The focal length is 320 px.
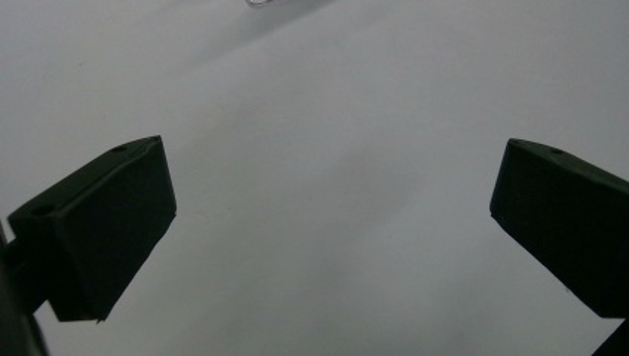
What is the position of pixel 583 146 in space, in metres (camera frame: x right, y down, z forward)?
(0.171, -0.020, 0.203)

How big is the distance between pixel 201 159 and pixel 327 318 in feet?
0.375

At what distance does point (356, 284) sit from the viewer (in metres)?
0.166

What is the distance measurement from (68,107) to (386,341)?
23.5cm

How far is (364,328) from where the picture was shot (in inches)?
6.19

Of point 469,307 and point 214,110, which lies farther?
point 214,110

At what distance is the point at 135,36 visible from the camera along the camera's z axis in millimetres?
231

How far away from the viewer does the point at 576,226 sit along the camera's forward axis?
6.7 cm

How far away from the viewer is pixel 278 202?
0.183m

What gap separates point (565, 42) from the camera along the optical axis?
0.237m

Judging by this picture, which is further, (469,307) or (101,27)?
(101,27)

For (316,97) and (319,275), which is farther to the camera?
(316,97)

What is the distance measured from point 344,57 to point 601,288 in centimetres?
19.9

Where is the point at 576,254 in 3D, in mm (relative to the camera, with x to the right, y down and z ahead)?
(56, 16, 68)

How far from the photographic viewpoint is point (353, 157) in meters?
0.195

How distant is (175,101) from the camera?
20.9 cm

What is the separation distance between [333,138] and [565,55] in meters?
0.186
